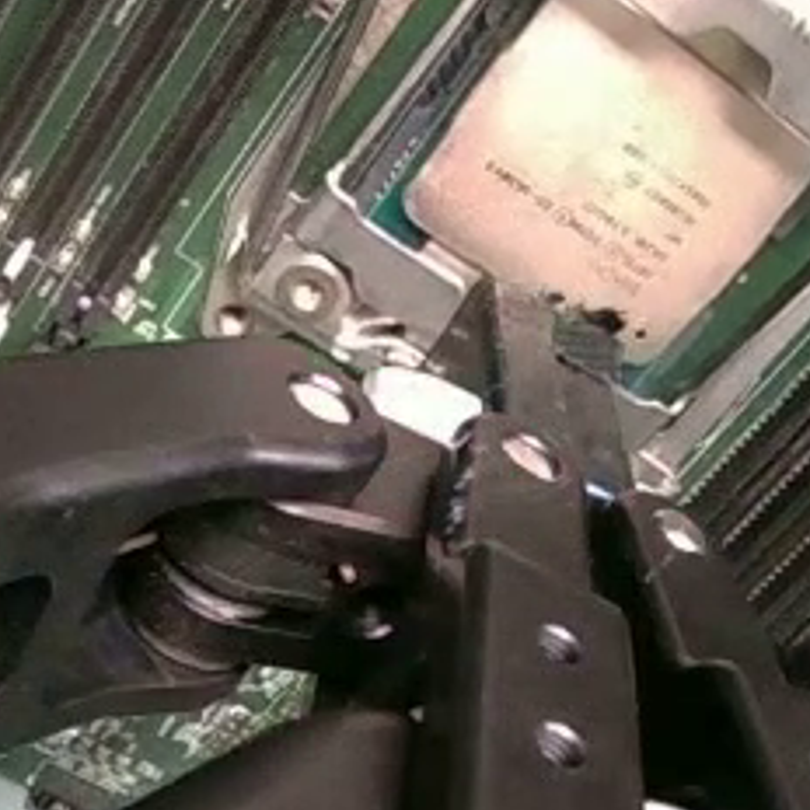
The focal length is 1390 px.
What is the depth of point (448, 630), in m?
0.095
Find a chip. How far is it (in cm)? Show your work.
Location: (602, 172)
Edges: (479, 80), (736, 273)
Size in pixels = sqrt((736 - 479)^2 + (273 - 80)^2) = 321 px
True size ≈ 4.3 cm
Depth = focal length * true size / size in pixels = 1390 * 4.3 / 321 = 18.6 cm
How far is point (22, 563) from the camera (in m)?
0.088
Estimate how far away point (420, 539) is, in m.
0.114
